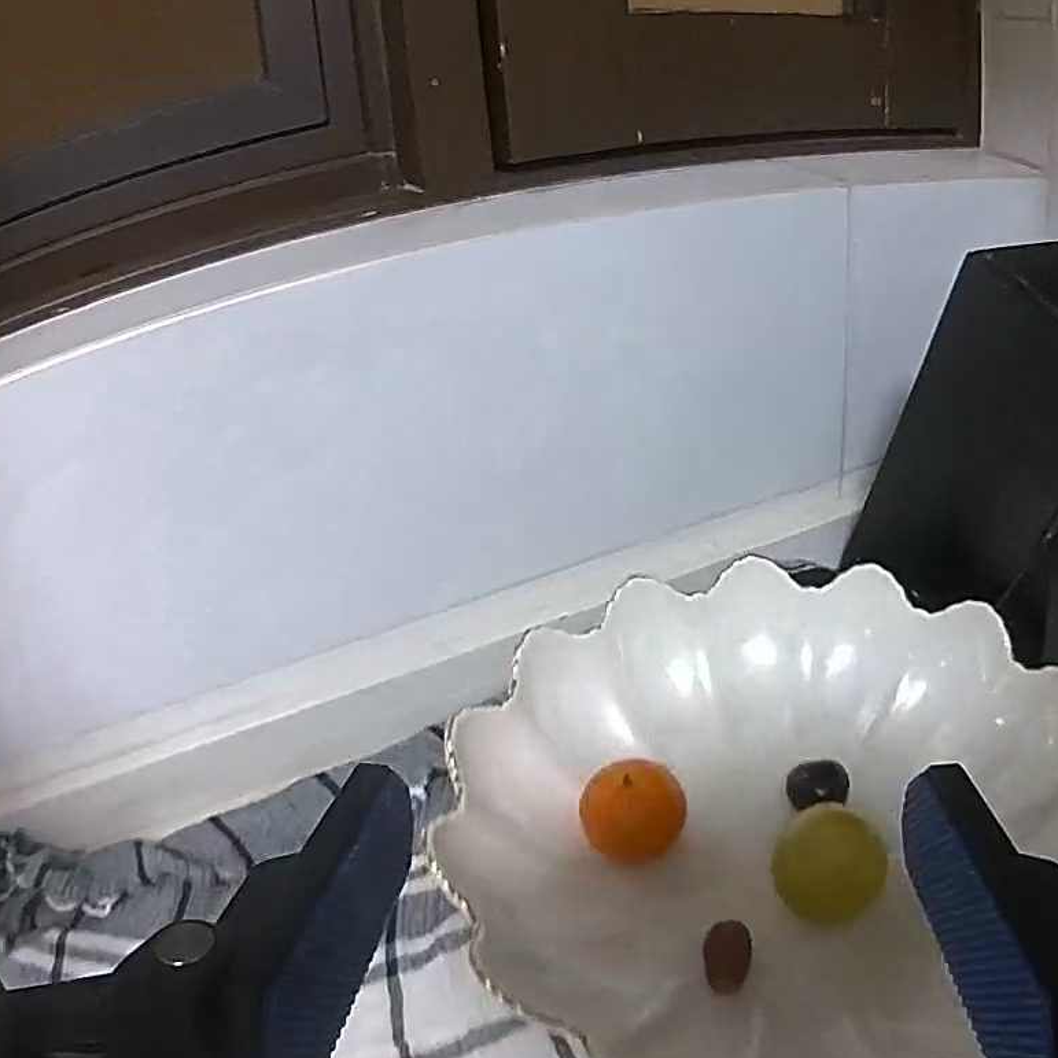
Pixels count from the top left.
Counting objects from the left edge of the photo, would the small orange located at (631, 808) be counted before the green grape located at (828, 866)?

Yes

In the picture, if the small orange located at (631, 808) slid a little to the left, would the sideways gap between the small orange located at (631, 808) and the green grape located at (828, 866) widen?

Yes

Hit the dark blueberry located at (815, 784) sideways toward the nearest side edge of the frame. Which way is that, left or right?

Right

